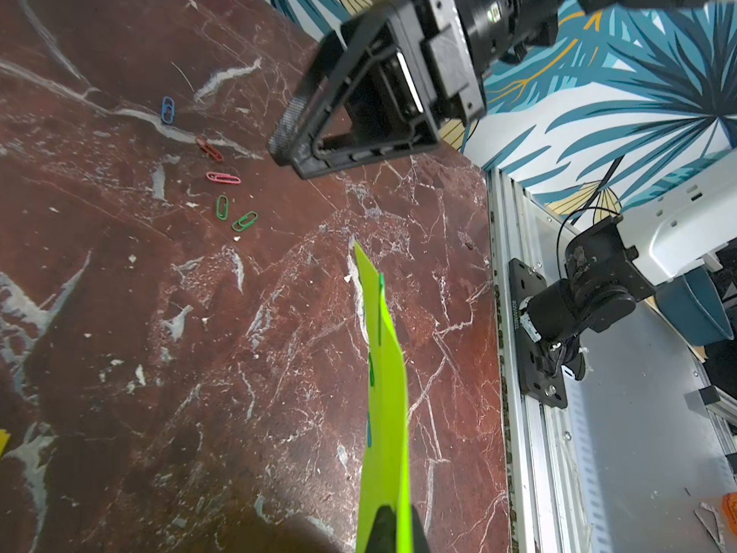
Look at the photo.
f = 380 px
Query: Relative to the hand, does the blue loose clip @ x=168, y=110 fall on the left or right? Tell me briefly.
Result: My answer: left.
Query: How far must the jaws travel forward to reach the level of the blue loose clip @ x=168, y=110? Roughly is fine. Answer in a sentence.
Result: The blue loose clip @ x=168, y=110 is 30 cm ahead.
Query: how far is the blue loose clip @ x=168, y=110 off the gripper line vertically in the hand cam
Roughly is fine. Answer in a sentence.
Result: Moving 8 cm up aligns it.
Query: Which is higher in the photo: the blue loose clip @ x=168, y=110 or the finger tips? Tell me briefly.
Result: The blue loose clip @ x=168, y=110 is higher in the photo.
